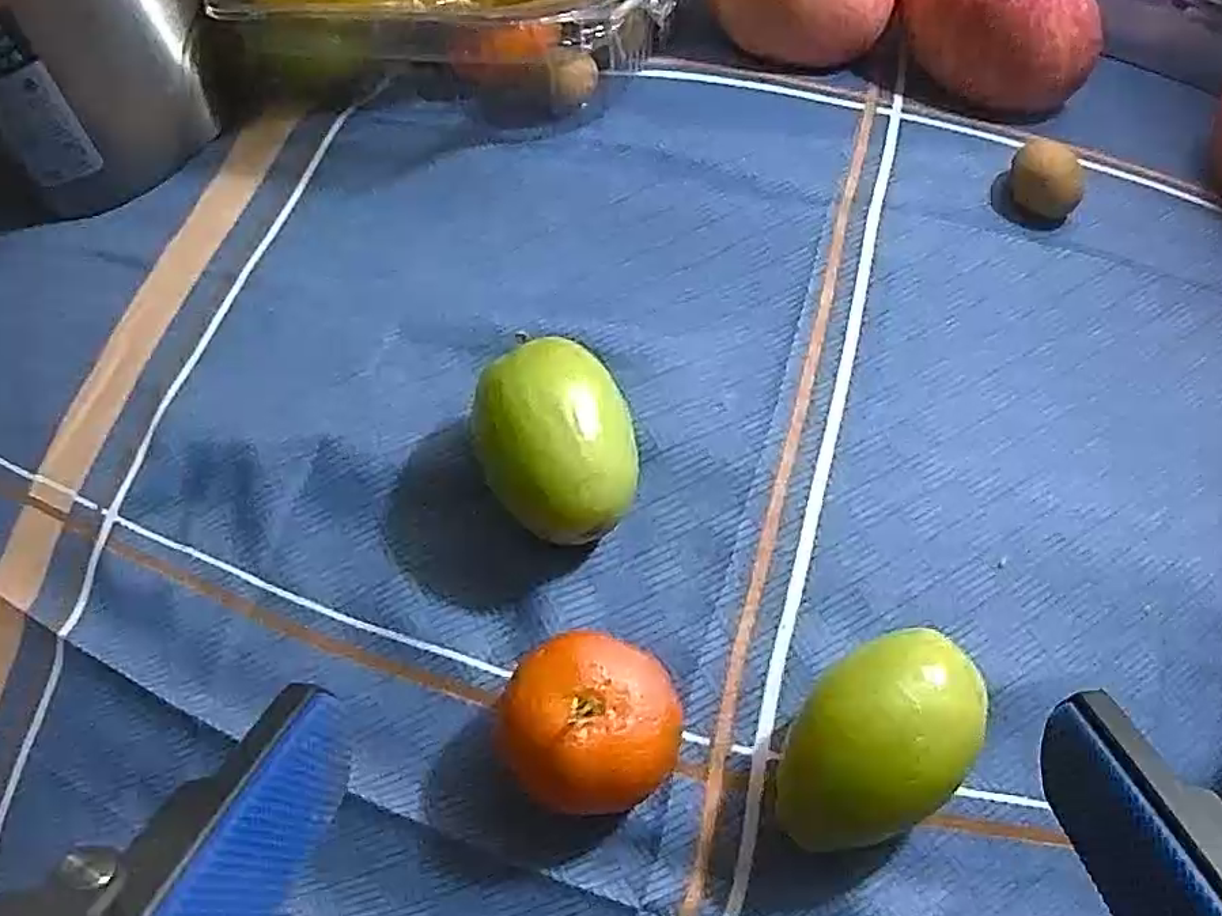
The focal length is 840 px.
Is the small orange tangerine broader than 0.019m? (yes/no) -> yes
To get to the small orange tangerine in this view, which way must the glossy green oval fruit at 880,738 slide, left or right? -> left
